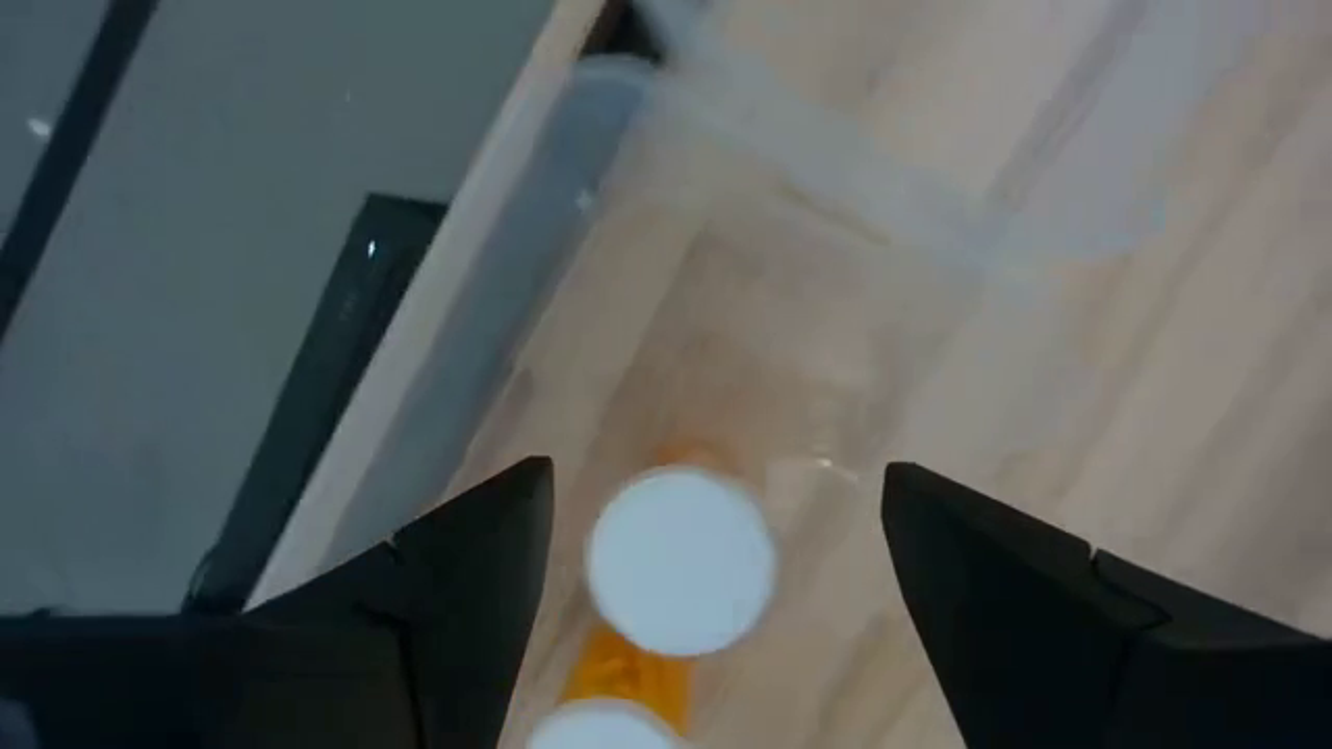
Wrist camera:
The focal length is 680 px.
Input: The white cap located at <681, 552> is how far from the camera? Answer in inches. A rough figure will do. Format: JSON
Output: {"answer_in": 6}
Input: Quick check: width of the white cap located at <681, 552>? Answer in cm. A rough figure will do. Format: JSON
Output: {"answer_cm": 4}
